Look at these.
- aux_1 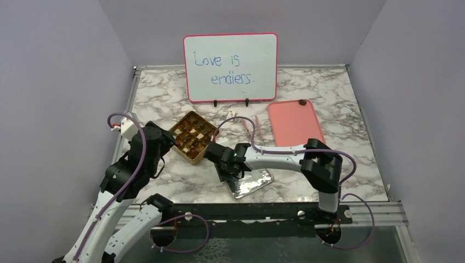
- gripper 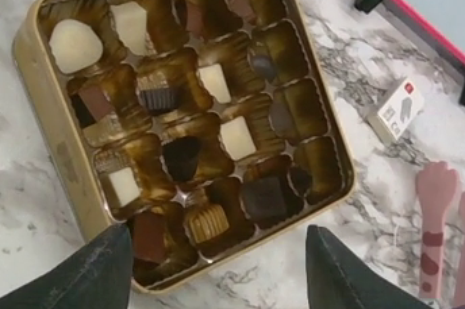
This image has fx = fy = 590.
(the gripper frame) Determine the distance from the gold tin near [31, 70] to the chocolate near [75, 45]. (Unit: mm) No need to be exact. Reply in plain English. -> I get 29 mm.
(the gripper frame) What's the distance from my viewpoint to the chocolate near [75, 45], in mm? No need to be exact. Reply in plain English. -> Approximately 345 mm.
